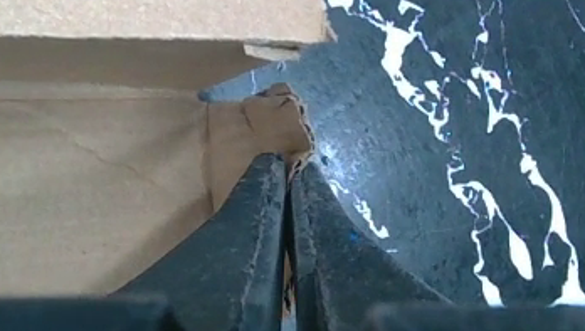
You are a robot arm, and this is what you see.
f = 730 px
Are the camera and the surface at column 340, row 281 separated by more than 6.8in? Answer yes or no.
no

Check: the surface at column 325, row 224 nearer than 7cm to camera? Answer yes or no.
no

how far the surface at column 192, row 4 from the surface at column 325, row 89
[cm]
8.3cm

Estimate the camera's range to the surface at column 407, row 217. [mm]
203mm

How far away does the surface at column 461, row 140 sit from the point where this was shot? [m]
0.211m

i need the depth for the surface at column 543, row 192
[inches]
8.8in

